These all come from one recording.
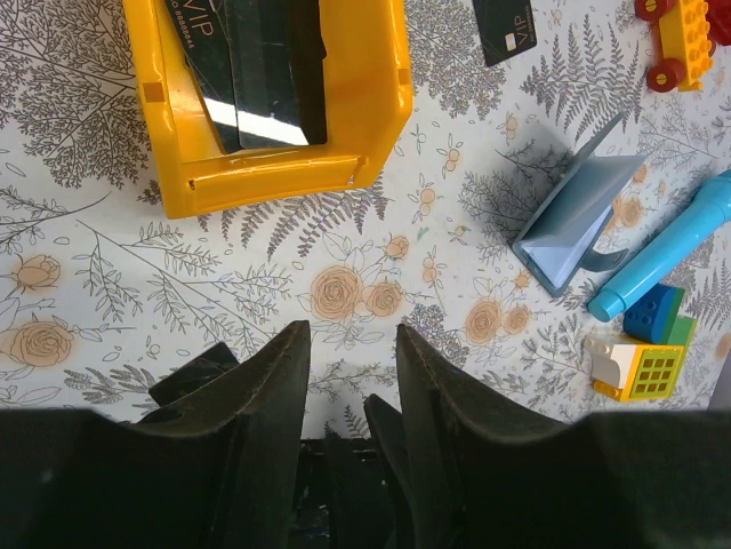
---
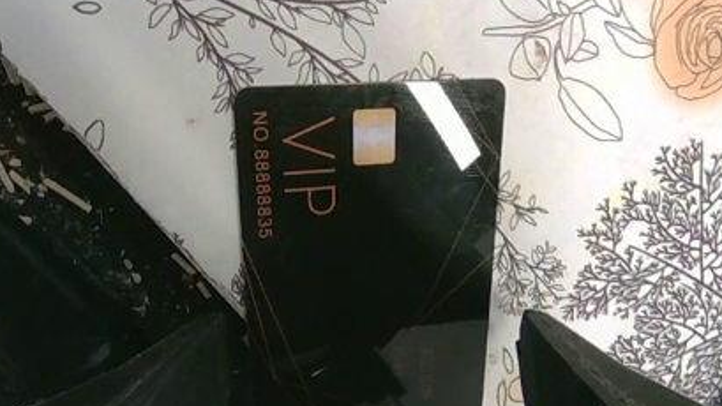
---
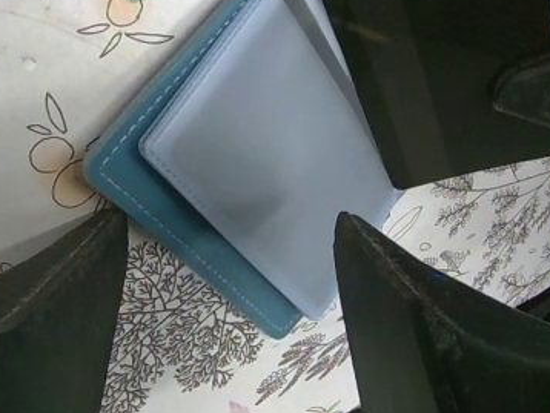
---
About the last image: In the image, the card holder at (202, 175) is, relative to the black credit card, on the left.
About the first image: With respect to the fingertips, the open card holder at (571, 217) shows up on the right side of the frame.
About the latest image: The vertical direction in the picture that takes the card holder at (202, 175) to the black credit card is up.
